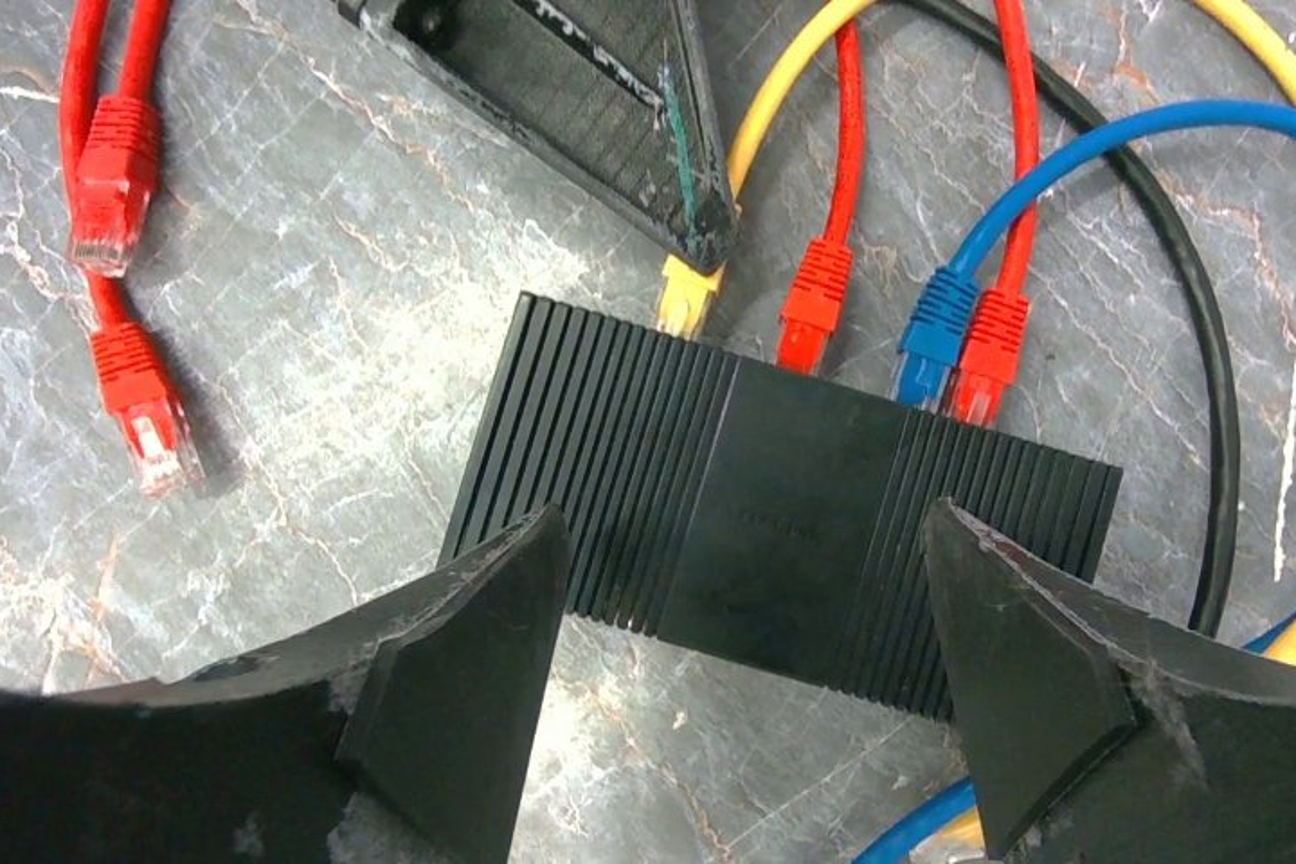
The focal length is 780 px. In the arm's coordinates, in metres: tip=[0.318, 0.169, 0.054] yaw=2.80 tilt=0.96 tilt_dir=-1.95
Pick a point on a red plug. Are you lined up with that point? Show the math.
Red plug: pixel (119, 161)
Going straight down, the gripper lands at: (742, 517)
Error right in the picture ≈ -0.152 m
Error up in the picture ≈ 0.086 m
Picture right, in the arm's axes = (cos(yaw), sin(yaw)) = (cos(2.80), sin(2.80)) = (-0.942, 0.335)
Picture up, in the arm's axes = (-sin(yaw), cos(yaw)) = (-0.335, -0.942)
Move = error right × picture right + error up × picture up = -0.152 × (-0.942, 0.335) + 0.086 × (-0.335, -0.942) = (0.114, -0.132) m
Goal = tip + move = (0.318, 0.169) + (0.114, -0.132) = (0.432, 0.037) m
Length of the move = √(0.114² + (-0.132)²) = 0.174 m
Lined up (within 0.02 m)? 0.174 ≥ 0.02, so no
